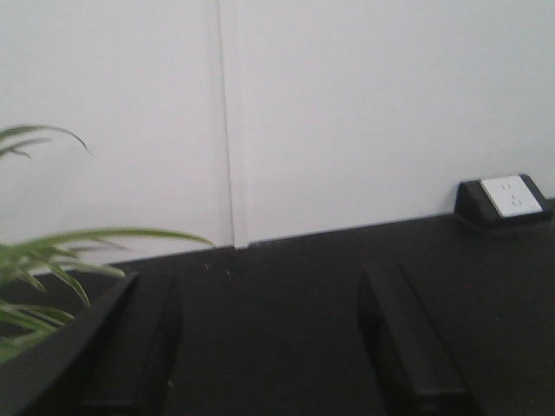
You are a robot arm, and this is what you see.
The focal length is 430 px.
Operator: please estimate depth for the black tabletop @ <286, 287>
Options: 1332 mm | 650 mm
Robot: 650 mm
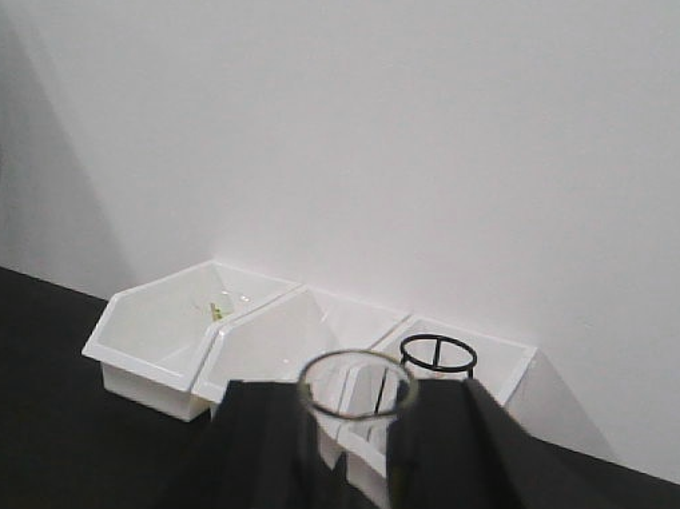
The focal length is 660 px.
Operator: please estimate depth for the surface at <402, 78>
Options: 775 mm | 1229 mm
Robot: 775 mm
